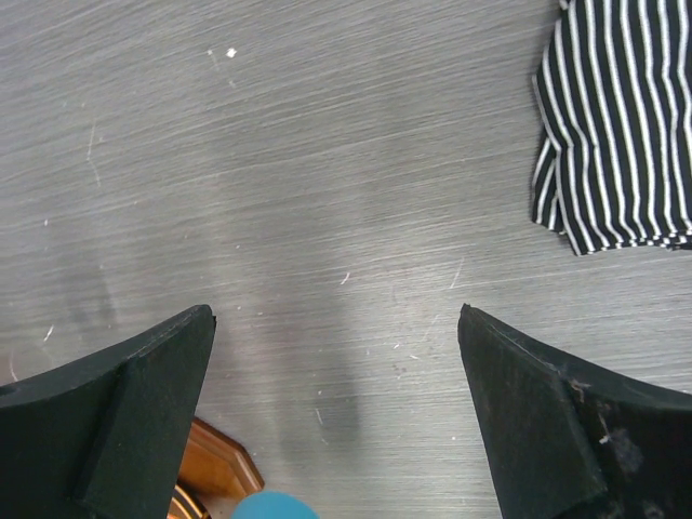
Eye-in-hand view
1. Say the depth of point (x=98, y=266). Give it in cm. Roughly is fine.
42 centimeters.
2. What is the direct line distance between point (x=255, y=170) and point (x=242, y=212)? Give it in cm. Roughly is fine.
approx 4 centimeters
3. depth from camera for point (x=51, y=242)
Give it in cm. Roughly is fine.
It's roughly 43 centimeters from the lens.
